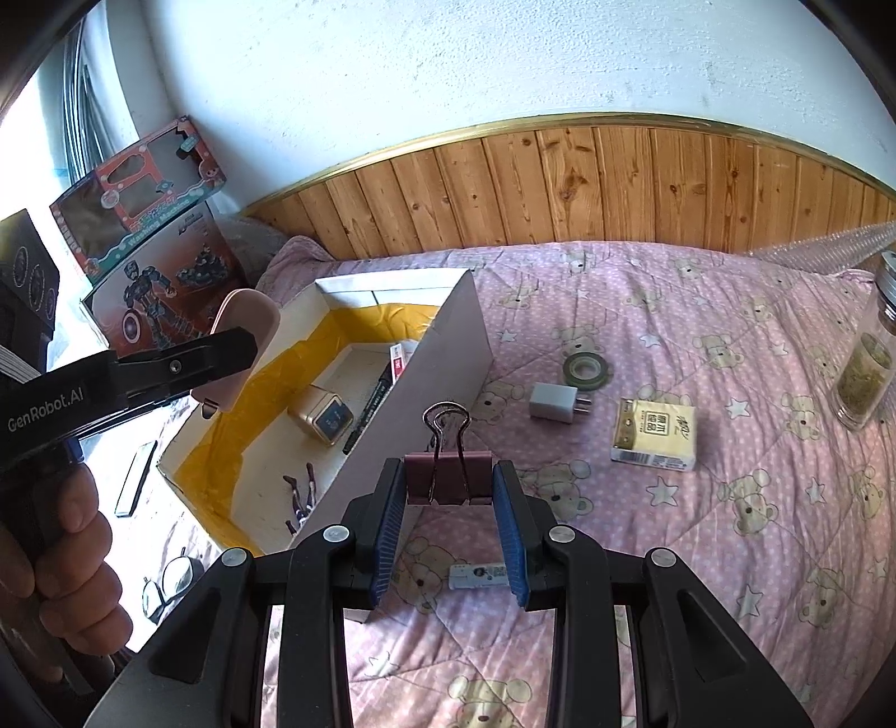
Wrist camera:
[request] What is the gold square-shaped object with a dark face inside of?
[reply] The open box with yellow tape
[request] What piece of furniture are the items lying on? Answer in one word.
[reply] Bed
[request] distance between the bed located at (700,504) and the pink binder clip located at (448,471)?
[reply] Close to 23.1cm.
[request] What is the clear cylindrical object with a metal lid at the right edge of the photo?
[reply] A glass jar
